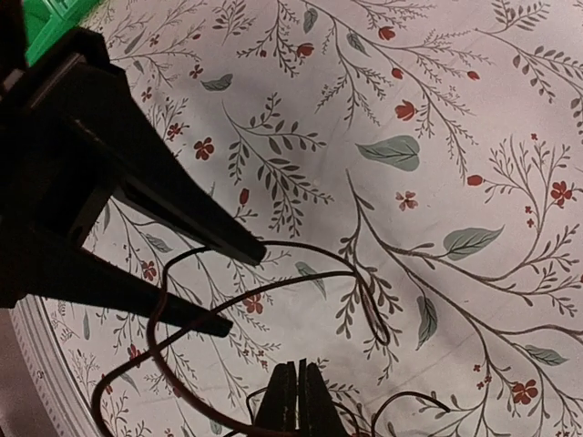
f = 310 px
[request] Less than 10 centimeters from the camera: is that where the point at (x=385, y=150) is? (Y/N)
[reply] N
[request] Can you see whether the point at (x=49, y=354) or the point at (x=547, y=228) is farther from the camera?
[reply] point at (x=49, y=354)
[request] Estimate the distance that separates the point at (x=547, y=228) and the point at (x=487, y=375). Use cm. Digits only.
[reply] 8.1
